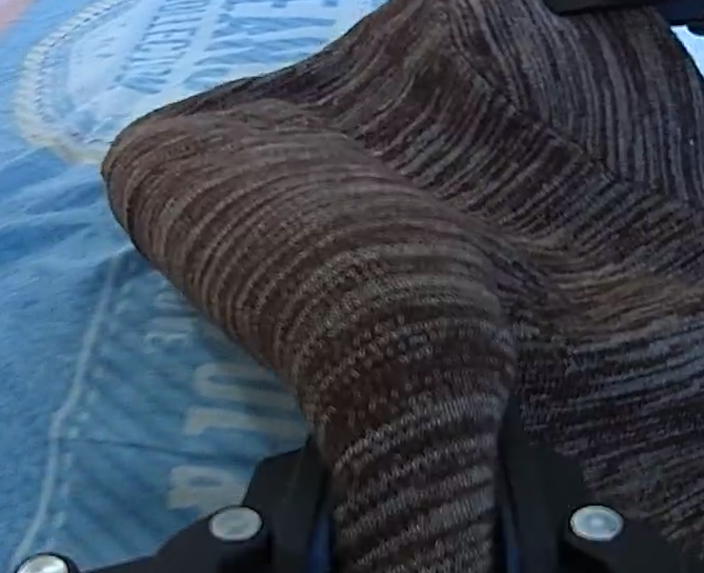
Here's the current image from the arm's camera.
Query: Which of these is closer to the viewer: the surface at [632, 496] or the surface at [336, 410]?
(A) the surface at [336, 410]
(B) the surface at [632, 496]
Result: (A)
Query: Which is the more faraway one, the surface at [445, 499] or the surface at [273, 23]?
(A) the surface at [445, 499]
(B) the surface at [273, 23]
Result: (B)
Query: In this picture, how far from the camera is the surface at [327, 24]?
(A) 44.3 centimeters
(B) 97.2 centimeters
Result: (A)
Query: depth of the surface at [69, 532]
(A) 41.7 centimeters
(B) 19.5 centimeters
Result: (B)
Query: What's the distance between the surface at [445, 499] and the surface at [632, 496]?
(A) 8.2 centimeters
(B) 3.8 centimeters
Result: (A)
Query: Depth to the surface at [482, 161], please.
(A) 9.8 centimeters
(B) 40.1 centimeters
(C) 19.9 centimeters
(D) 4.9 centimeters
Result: (C)
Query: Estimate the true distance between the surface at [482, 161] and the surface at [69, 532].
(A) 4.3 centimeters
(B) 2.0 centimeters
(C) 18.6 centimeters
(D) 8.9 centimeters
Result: (C)
